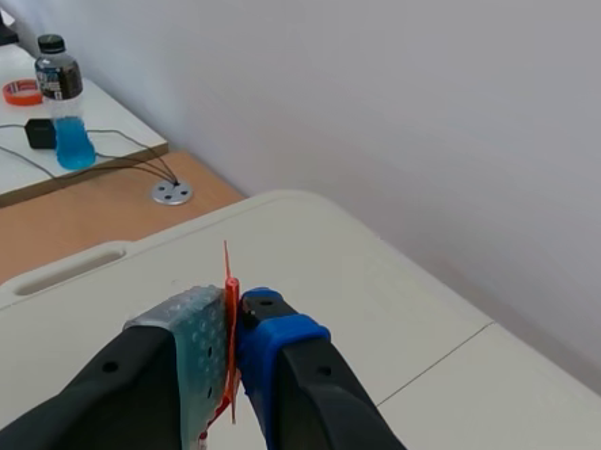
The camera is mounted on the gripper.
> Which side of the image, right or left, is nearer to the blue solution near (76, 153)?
left
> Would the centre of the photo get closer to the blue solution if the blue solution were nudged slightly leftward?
no
